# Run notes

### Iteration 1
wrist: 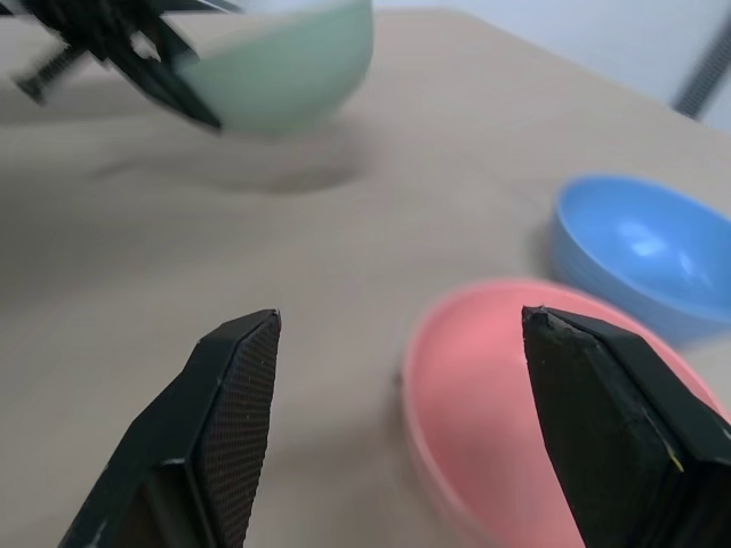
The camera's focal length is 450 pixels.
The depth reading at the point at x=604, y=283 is 24 centimeters.
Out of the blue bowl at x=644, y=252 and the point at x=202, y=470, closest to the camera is the point at x=202, y=470.
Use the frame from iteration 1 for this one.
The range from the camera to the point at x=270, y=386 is 9 centimeters.

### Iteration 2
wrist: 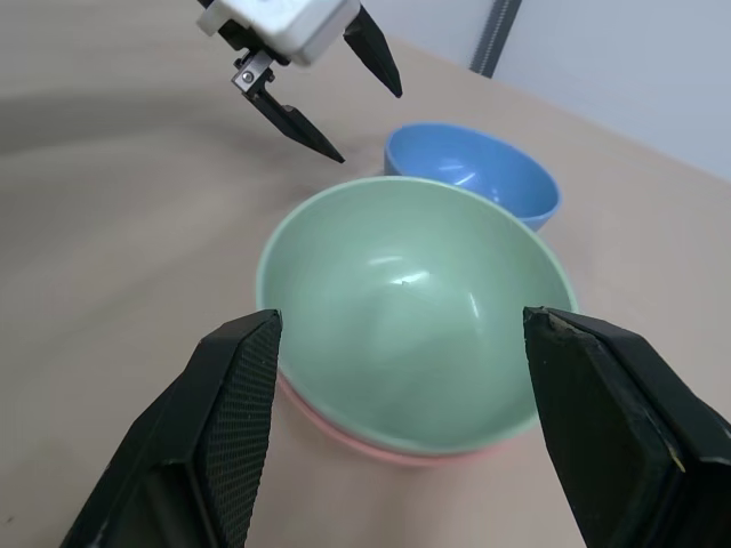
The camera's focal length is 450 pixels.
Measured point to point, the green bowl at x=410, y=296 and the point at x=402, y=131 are 15 centimeters apart.
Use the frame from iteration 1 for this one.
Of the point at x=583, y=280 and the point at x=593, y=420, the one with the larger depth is the point at x=583, y=280.
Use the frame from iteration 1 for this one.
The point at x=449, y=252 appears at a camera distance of 30 centimeters.
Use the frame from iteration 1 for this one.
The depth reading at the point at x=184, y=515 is 6 centimeters.
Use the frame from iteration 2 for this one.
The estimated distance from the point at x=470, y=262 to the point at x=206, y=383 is 20 centimeters.
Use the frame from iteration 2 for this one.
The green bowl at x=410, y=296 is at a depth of 25 centimeters.
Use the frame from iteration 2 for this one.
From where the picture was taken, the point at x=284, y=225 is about 20 centimeters away.
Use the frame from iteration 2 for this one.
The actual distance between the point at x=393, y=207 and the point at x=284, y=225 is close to 6 centimeters.
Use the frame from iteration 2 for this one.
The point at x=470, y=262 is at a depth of 24 centimeters.
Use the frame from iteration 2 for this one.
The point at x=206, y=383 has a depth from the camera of 7 centimeters.
